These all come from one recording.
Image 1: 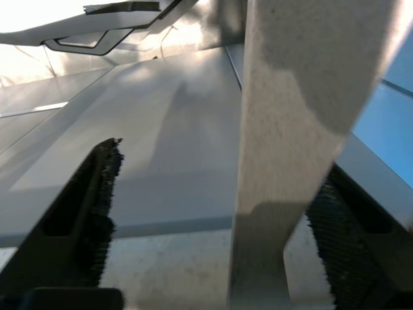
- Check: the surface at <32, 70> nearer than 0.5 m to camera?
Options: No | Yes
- No
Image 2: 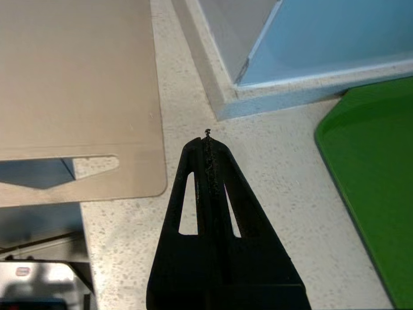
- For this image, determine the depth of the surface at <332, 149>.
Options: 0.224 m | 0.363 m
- 0.363 m
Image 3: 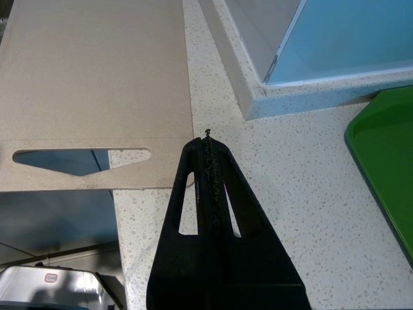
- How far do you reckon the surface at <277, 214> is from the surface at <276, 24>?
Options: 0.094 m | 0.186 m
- 0.186 m
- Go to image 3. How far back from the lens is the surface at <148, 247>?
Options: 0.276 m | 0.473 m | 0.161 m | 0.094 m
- 0.276 m
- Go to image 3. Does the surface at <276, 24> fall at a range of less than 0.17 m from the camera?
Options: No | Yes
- No
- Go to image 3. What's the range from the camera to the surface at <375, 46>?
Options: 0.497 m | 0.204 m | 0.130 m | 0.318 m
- 0.318 m
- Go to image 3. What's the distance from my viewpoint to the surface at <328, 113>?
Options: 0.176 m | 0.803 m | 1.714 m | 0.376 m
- 0.376 m
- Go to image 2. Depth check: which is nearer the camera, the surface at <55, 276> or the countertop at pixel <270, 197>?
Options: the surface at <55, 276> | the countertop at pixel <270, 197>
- the countertop at pixel <270, 197>
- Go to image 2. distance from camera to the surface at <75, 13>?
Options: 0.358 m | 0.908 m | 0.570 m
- 0.358 m
